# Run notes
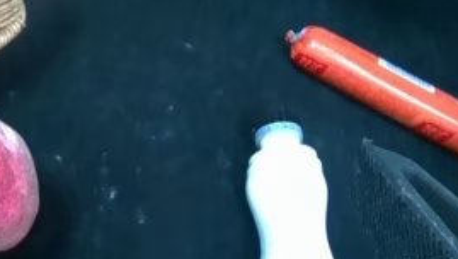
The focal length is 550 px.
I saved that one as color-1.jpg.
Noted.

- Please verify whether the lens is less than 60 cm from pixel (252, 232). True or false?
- true
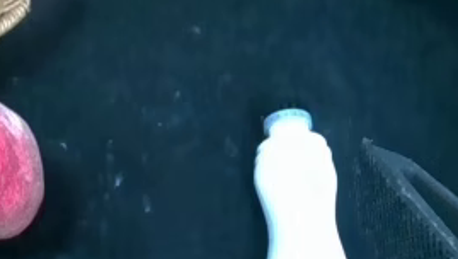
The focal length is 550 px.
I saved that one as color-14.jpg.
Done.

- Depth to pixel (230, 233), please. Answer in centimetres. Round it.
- 30 cm
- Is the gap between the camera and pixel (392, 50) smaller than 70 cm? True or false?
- true
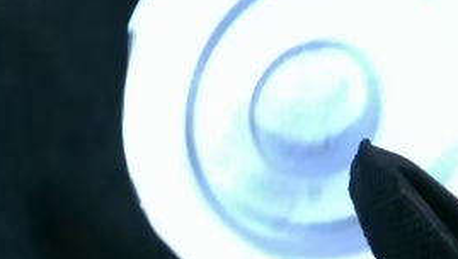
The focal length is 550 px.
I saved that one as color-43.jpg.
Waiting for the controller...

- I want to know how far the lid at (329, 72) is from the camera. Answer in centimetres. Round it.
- 16 cm
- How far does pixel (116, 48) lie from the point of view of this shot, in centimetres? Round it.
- 16 cm
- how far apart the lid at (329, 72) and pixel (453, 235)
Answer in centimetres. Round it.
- 7 cm
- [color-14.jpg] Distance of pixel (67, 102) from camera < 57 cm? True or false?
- true
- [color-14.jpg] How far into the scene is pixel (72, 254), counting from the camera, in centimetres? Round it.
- 26 cm
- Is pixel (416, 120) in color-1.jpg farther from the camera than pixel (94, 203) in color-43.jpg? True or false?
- true
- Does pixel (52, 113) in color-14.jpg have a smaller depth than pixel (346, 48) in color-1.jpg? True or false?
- true
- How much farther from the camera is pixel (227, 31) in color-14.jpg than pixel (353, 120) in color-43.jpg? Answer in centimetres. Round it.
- 20 cm
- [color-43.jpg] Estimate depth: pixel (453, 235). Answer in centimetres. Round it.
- 10 cm
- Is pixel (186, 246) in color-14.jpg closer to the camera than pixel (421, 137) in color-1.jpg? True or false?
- true
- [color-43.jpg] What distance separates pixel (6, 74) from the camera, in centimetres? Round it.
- 15 cm
